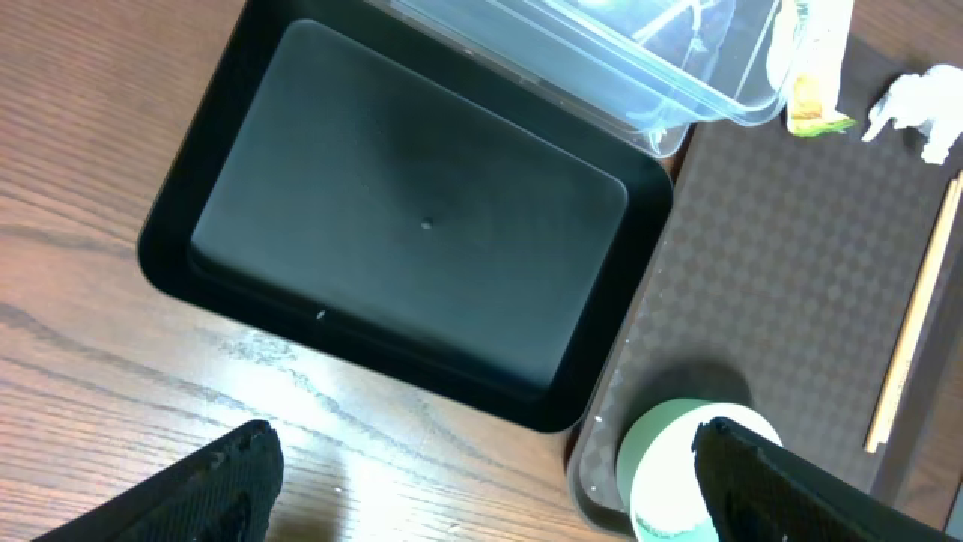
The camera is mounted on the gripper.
Depth reading at the black tray located at (402, 217) in centimeters?

31.5 centimetres.

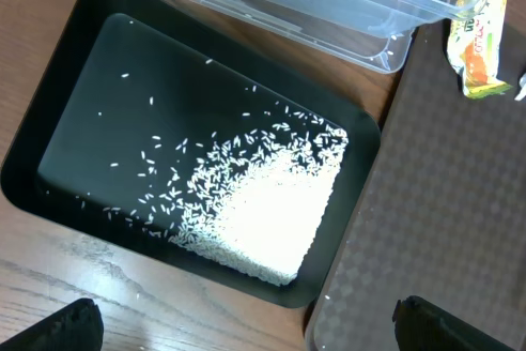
Depth reading at the black tray located at (156, 46) in centimeters?

30.4 centimetres.

